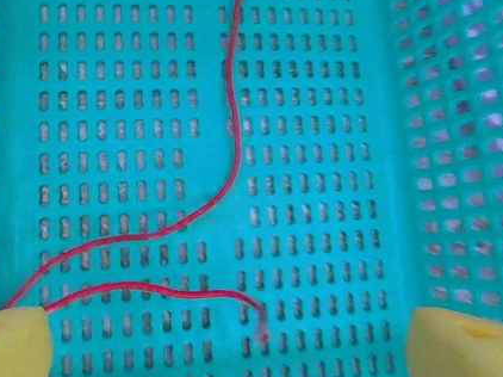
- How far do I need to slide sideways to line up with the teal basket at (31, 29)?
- Left: 3.8 inches
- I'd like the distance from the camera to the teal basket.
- ~8.9 inches
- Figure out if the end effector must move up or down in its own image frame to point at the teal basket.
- Up
